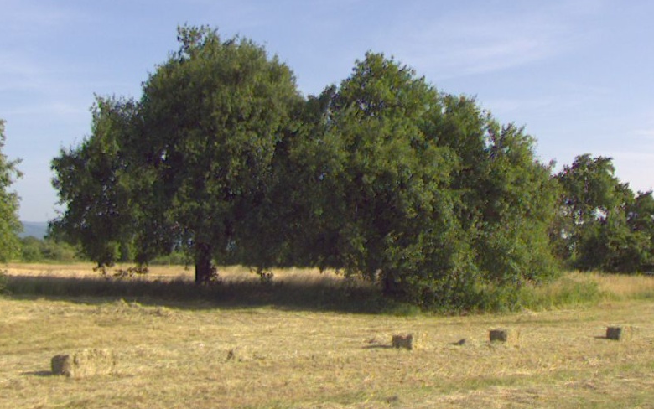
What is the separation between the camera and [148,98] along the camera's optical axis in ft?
127

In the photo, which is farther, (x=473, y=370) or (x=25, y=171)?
(x=25, y=171)

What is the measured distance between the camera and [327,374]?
13113 millimetres

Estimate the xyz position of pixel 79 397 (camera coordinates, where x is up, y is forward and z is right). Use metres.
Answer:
(-2.31, 10.07, -3.09)

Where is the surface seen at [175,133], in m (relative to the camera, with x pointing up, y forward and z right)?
(2.94, 35.93, -6.54)

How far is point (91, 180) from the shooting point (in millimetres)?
35222

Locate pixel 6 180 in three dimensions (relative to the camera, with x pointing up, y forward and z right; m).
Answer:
(0.55, 19.33, -7.57)

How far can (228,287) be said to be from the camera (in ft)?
126

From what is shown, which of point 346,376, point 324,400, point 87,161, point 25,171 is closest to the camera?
point 324,400

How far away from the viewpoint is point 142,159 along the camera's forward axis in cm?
4044

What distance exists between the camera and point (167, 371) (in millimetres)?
12875

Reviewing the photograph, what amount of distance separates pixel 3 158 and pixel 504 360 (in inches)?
508

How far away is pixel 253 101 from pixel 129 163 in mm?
5838

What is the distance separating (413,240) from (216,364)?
18243 mm

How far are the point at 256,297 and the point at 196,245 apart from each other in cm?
318

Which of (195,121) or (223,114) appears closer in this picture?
(223,114)

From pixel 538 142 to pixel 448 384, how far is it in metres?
22.4

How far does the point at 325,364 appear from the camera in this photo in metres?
14.7

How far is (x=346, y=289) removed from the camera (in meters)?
33.1

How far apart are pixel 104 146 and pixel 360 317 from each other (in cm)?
1363

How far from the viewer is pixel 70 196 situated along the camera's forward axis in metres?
35.9

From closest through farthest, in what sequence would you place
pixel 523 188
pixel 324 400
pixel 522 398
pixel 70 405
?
pixel 70 405, pixel 324 400, pixel 522 398, pixel 523 188

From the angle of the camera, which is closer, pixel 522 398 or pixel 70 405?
pixel 70 405
